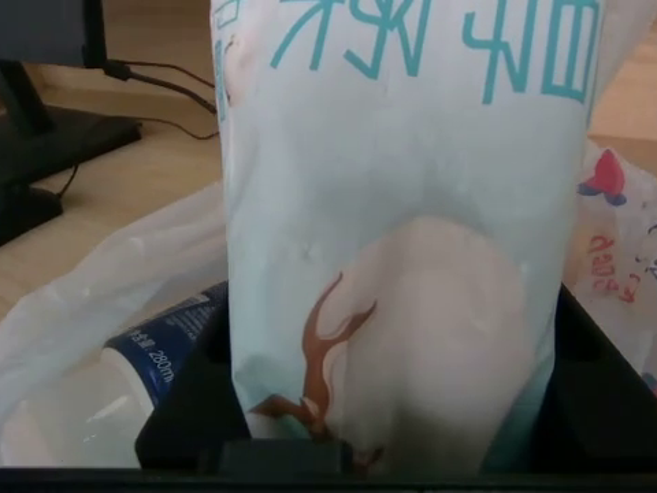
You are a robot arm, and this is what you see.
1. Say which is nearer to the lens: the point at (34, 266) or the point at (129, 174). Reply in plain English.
The nearer one is the point at (34, 266).
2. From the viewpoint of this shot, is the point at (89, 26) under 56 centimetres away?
yes
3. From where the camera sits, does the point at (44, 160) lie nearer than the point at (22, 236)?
no
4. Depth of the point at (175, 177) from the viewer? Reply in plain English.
I'd estimate 45.9 centimetres.
